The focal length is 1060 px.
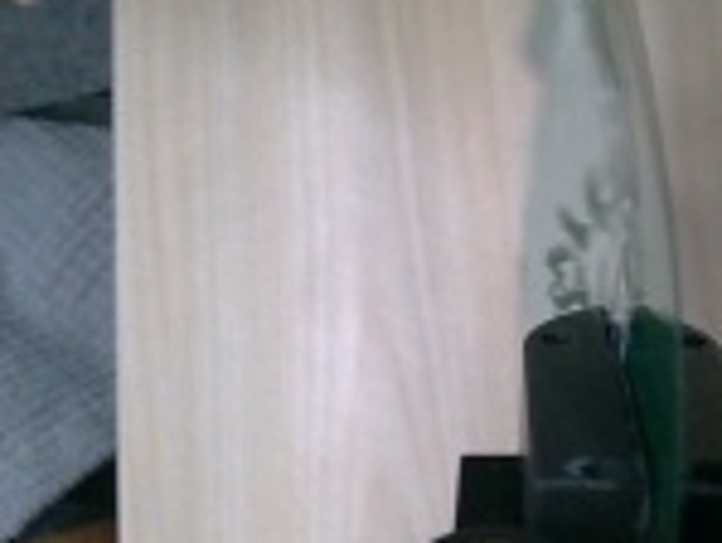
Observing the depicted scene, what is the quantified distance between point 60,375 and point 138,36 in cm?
13.2

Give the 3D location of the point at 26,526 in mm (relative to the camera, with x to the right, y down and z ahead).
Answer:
(-105, 82, 352)

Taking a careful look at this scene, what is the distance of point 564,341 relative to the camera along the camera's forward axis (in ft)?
0.374

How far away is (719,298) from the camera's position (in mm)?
233

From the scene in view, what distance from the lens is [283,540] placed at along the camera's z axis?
25.3 centimetres

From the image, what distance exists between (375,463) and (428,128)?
0.281 ft

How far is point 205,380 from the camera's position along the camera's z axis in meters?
0.272

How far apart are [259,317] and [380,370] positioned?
36 millimetres

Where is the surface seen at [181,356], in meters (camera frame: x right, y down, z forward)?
(-0.044, 0.022, 0.276)

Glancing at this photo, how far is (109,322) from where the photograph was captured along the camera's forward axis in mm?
399

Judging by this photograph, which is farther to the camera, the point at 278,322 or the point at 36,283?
the point at 36,283

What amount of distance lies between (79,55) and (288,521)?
0.972 m

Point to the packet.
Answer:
[598, 99]

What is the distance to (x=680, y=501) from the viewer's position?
0.073 metres

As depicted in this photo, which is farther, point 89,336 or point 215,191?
point 89,336

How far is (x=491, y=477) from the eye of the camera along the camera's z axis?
0.300 ft

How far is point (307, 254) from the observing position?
27.2 centimetres

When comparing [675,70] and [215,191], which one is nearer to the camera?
[675,70]
